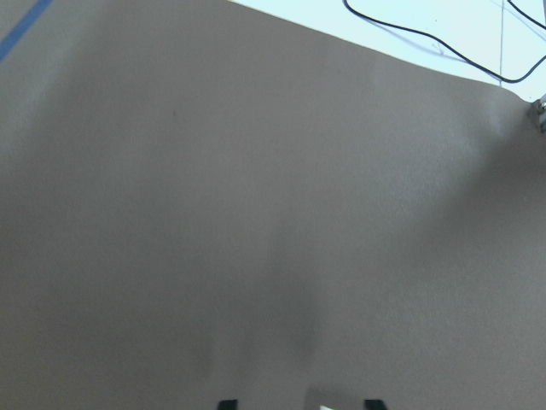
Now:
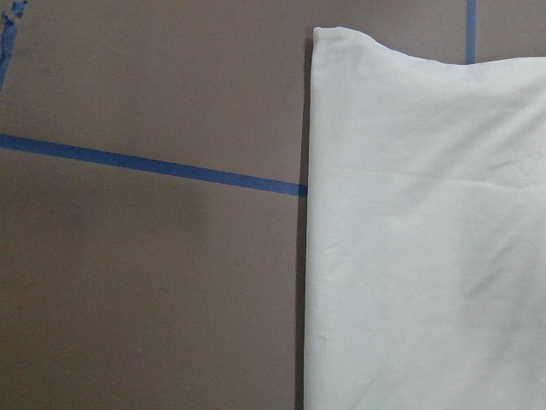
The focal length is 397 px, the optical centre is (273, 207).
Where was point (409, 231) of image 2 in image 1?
out of view
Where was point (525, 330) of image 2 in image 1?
out of view
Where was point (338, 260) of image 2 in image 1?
out of view
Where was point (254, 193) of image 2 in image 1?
out of view
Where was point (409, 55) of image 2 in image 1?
out of view
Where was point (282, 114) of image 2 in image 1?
out of view
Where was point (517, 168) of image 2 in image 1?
out of view
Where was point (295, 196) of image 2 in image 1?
out of view
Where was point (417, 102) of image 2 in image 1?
out of view
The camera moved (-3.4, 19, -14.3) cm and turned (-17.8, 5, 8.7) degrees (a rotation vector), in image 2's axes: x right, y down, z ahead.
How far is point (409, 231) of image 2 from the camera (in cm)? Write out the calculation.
In image 1: out of view, so can't triangulate
Depth ≈ 33.8 cm
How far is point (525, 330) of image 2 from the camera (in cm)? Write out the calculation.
In image 1: out of view, so can't triangulate
Depth ≈ 34.1 cm
